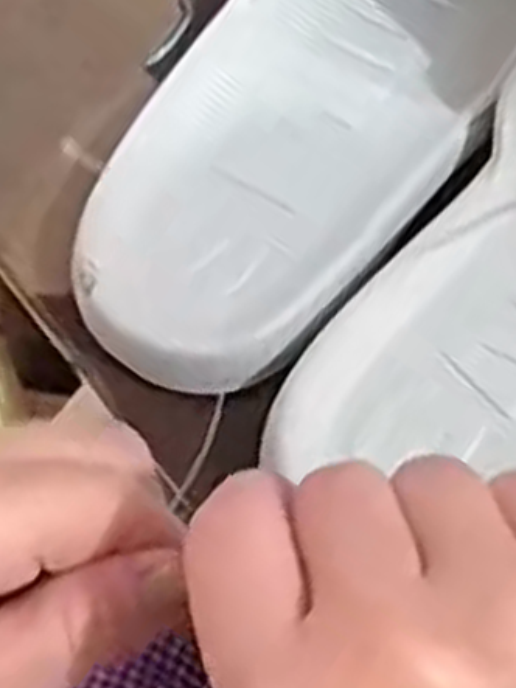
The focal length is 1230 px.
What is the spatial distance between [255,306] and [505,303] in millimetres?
73

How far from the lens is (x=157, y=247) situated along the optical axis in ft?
1.205

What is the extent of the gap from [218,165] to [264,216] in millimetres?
22

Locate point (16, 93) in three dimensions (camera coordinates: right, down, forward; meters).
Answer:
(-0.082, -0.085, 0.421)

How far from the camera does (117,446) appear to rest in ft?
0.882

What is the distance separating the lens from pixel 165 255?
36.7cm

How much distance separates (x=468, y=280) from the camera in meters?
0.360

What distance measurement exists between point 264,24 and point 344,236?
8.3 centimetres

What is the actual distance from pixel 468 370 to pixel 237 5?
0.146 metres

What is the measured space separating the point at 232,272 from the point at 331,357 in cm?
4.1

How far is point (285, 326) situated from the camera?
36.2 centimetres

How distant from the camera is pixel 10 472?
234 mm

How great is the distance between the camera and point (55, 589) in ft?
0.790

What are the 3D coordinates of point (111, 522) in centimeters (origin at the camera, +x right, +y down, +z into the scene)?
(-2.9, 3.6, 24.3)

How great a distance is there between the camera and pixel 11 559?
23.3cm

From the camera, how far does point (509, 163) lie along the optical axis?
37.3 centimetres

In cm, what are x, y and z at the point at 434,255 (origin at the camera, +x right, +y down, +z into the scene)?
(5.2, -2.6, 36.4)

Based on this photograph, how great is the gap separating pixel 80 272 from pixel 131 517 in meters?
0.137
